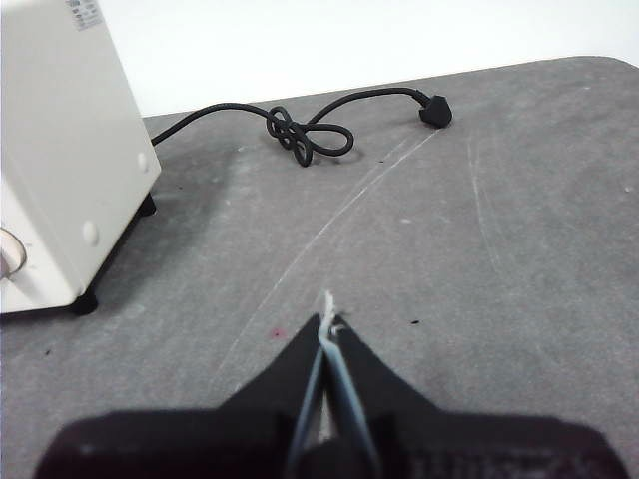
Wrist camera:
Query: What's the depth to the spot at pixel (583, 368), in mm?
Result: about 242 millimetres
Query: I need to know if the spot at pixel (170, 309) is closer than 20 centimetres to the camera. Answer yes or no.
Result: no
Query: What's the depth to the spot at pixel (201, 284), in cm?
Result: about 34.6 centimetres
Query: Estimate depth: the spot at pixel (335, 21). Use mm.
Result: about 674 millimetres
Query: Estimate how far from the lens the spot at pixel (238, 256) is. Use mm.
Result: about 371 millimetres
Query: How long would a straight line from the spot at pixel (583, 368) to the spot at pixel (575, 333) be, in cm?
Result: about 2.5 centimetres
